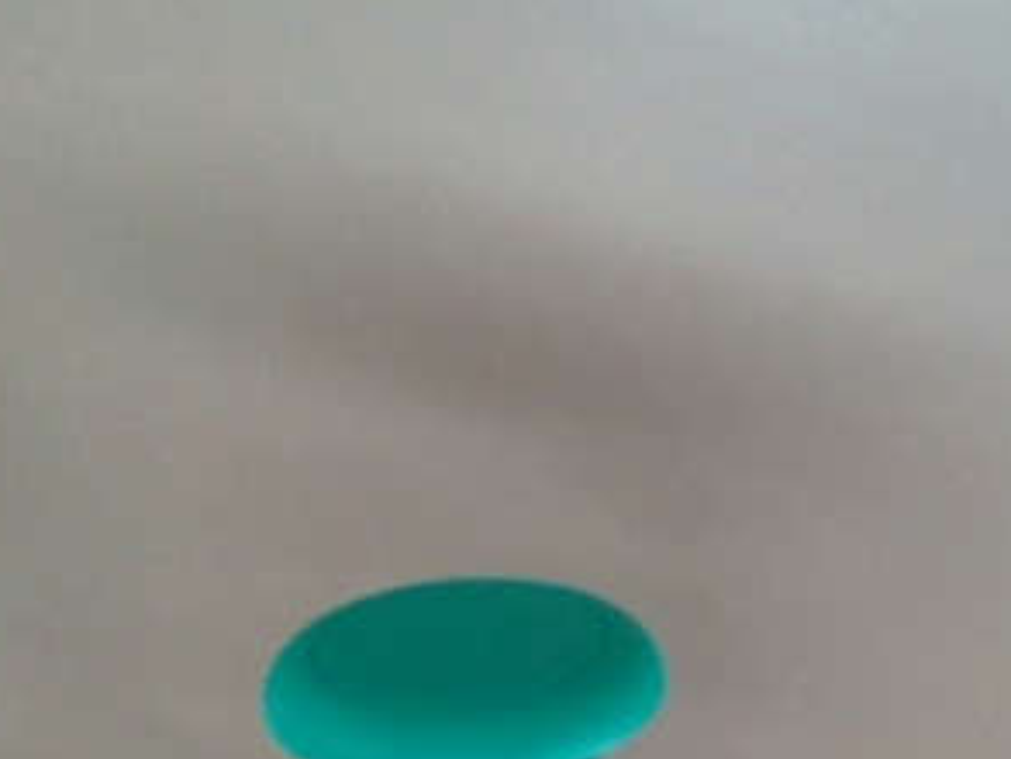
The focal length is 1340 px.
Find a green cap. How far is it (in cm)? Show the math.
Pixel: (443, 691)
Edges: (267, 702), (660, 702)
Size in the image = 660 − 267 = 393 px
Physical size ≈ 3.9 cm
Distance = focal length × physical size ÷ size in the image = 1340 × 3.9 ÷ 393 = 13.3 cm
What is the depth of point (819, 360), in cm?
33.9
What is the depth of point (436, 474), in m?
0.357
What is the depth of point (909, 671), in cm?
36.4
